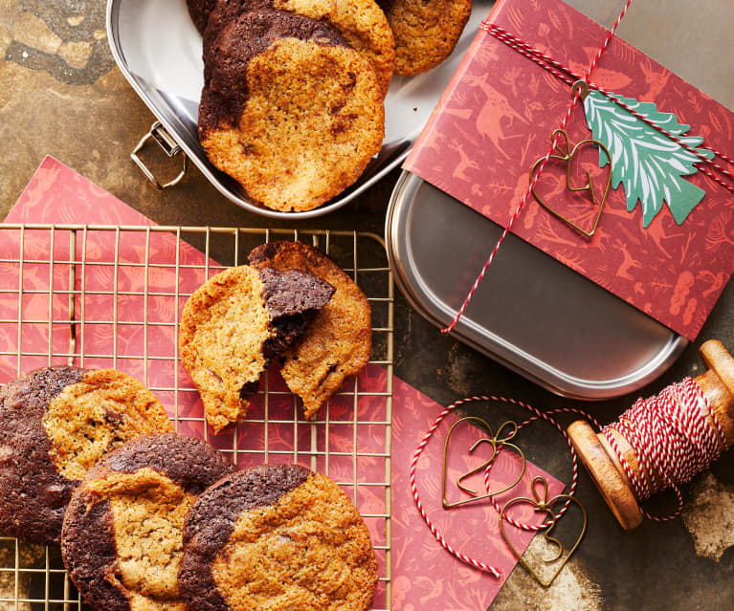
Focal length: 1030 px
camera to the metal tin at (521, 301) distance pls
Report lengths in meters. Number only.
0.423
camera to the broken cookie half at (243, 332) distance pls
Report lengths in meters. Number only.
0.432
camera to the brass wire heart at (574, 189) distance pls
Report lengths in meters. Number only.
0.418
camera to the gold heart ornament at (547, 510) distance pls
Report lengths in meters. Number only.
0.468
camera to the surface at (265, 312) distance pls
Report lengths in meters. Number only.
0.428
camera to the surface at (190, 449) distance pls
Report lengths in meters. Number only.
0.425
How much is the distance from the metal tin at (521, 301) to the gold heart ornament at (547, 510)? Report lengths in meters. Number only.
0.106
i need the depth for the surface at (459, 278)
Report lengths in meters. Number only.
0.421
